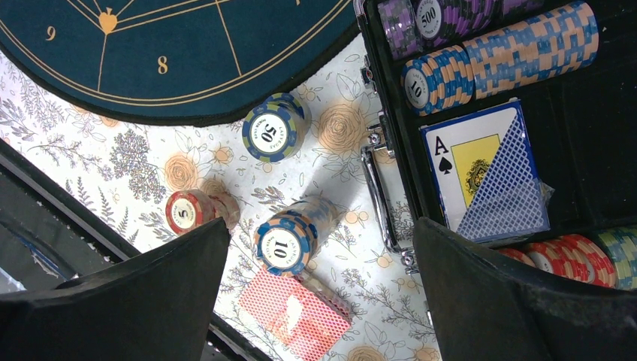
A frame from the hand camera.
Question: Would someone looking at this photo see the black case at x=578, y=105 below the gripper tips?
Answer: No.

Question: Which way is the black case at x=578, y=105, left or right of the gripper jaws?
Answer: Right.

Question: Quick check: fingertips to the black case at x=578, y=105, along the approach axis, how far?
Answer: 95 millimetres.

